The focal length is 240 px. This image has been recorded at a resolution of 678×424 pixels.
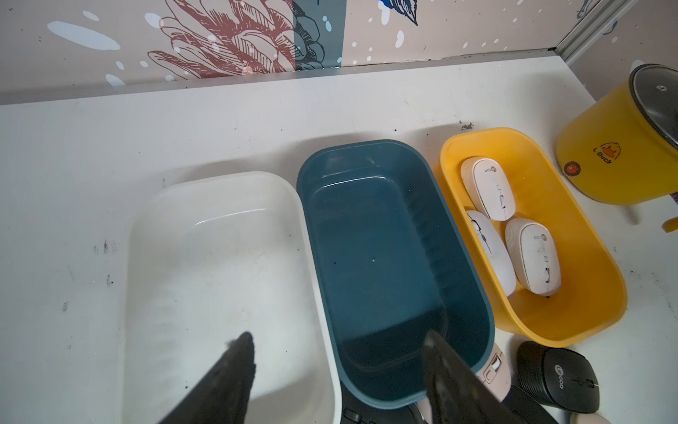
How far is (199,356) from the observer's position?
242mm

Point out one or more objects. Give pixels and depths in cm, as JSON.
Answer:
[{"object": "white box", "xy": [220, 257], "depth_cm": 27.8}]

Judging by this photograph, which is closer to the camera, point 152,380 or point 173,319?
point 152,380

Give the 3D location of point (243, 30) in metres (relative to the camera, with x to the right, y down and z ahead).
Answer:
(-0.144, -0.253, 0.365)

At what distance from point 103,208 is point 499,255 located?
19.25 inches

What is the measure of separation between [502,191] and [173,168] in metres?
0.456

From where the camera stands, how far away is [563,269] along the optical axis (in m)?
0.323

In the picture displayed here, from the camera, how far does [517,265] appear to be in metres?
0.316

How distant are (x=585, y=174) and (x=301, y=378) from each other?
499mm

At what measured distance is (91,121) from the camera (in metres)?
0.323

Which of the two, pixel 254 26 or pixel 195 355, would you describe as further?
pixel 254 26

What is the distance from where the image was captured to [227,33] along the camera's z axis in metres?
0.361

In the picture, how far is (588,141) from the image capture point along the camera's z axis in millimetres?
365

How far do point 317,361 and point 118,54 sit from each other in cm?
47.2

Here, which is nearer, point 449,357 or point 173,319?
point 449,357

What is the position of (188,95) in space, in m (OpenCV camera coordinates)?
(-0.226, -0.159, 0.362)

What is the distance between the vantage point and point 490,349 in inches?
8.70

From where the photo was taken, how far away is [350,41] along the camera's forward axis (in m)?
0.427
